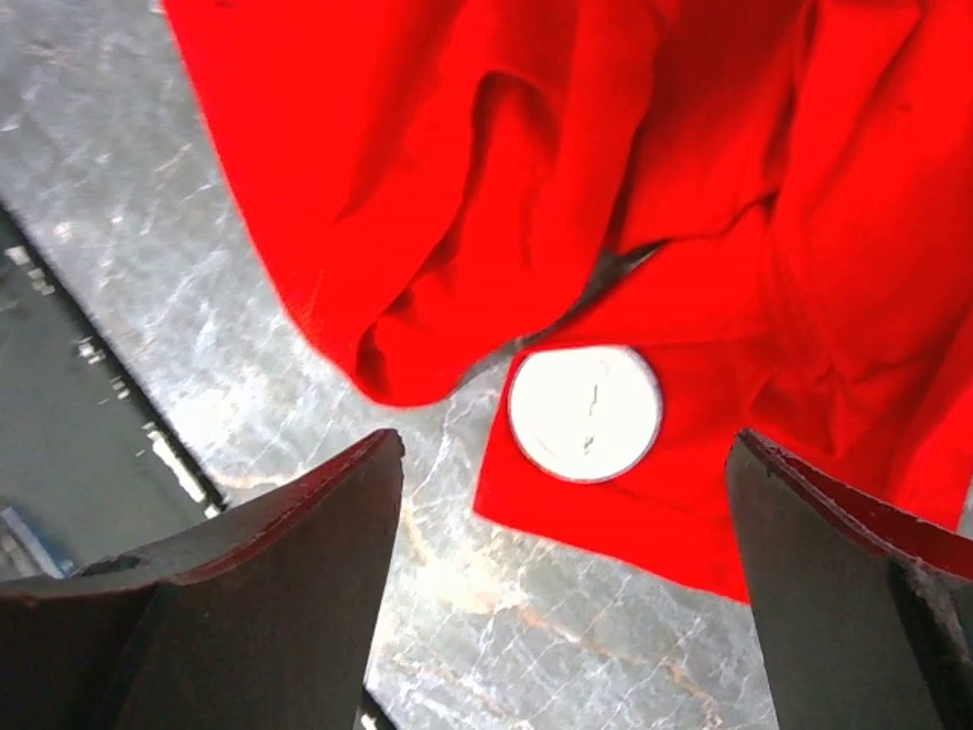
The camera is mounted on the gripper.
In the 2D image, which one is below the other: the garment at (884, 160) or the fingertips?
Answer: the fingertips
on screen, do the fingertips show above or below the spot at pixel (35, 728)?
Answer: above
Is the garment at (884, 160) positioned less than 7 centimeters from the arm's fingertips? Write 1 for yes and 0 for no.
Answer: 0
